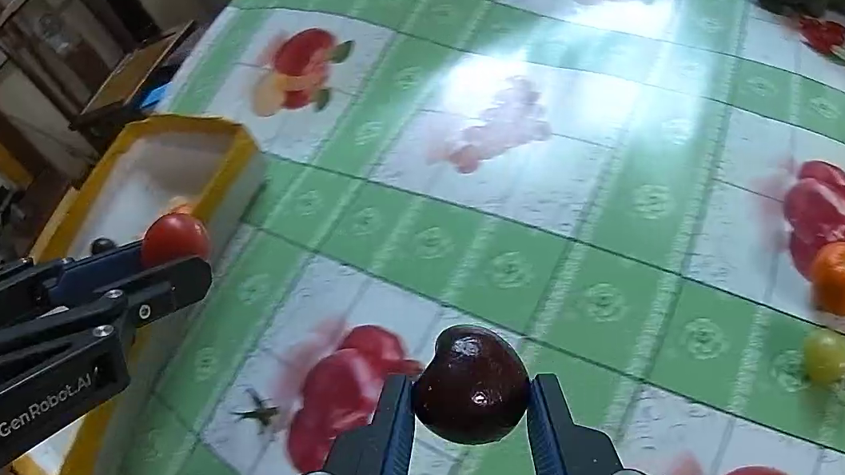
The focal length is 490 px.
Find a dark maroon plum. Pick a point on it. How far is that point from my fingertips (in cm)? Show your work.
Where the fingertips would meet: at (465, 400), depth ≈ 12.9 cm
Dark maroon plum: at (472, 395), depth ≈ 11.0 cm
Forward = object depth - fingertip depth = 11.0 - 12.9 = -1.9 cm
Right of the fingertips ≈ 0.2 cm
Down from the fingertips ≈ -0.7 cm
Straight-line distance = sqrt(forward^2 + right^2 + down^2) = sqrt((-1.9)^2 + 0.2^2 + (-0.7)^2) = 2.0 cm
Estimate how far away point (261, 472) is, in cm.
23.0
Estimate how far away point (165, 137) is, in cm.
37.4
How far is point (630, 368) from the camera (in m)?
0.216
